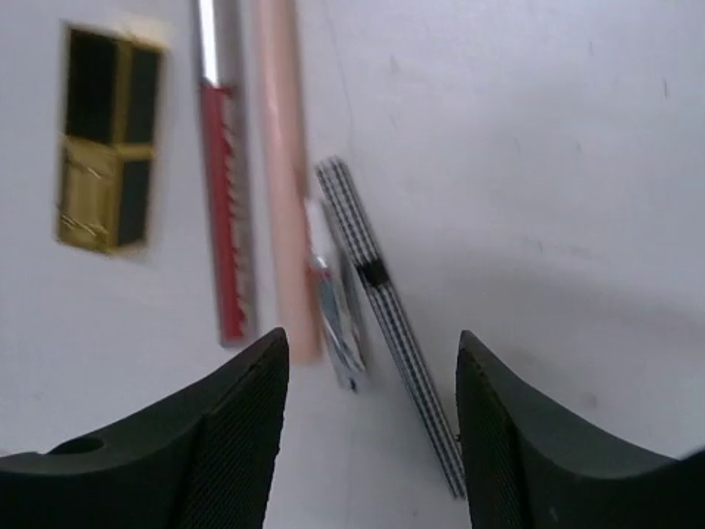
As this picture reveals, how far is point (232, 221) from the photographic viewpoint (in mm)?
206

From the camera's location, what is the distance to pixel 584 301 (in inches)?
7.30

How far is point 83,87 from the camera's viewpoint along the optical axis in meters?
0.20

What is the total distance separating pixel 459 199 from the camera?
19.0cm

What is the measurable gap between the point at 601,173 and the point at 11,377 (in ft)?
0.83

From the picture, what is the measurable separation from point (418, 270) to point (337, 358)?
1.79 inches

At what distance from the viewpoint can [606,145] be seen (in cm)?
17.4

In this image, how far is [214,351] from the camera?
229mm

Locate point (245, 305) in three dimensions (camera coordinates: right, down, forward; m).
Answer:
(-0.039, 0.015, 0.215)

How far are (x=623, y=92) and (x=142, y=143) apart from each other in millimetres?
161

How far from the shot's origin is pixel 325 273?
0.20 m

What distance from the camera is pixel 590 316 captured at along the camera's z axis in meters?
0.19

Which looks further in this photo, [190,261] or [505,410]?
[190,261]

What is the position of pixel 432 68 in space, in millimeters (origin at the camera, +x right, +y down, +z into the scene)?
(26, -62, 184)

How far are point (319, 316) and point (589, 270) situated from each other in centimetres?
9.5

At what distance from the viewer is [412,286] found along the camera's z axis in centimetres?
20.1

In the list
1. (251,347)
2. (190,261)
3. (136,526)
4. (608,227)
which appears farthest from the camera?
(190,261)

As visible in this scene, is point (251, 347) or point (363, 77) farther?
point (363, 77)

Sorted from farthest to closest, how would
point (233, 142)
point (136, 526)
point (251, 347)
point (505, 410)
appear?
point (233, 142)
point (251, 347)
point (505, 410)
point (136, 526)

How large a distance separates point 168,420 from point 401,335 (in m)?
0.12

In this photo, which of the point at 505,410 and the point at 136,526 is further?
the point at 505,410

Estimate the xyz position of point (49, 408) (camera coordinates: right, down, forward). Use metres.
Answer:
(-0.132, 0.063, 0.258)

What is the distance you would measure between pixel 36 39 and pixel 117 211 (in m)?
0.07
